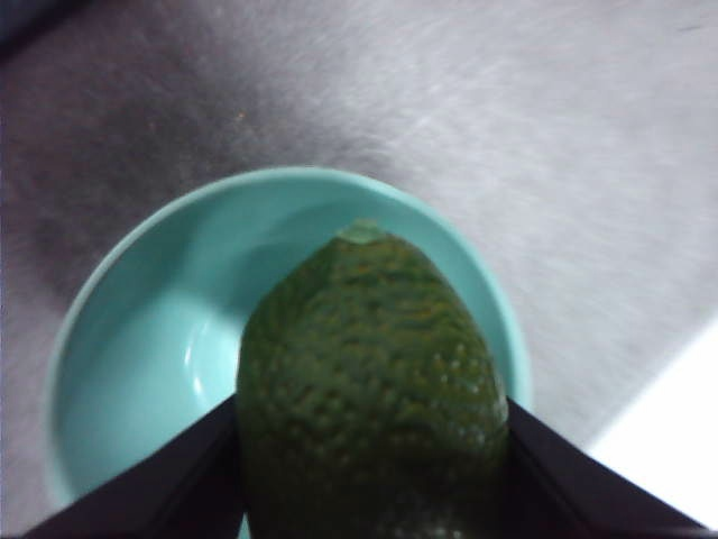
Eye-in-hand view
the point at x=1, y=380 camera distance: 16.5 centimetres
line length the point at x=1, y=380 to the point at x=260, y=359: 13.2 centimetres
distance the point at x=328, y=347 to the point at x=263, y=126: 12.2 centimetres
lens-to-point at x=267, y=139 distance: 17.9 centimetres
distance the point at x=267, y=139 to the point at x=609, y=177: 13.7 centimetres
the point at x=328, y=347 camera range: 7.8 centimetres
